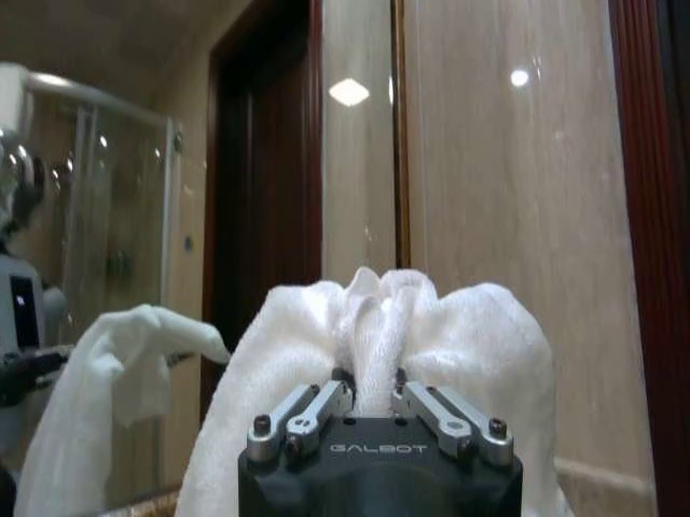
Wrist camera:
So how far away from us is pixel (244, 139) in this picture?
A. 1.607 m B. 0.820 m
A. 1.607 m
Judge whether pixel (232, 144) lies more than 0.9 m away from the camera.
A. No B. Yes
B. Yes
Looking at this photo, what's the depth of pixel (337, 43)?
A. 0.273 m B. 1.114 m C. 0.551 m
B. 1.114 m
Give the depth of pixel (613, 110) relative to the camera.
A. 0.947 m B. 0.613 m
B. 0.613 m
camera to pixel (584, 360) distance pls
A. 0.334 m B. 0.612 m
B. 0.612 m
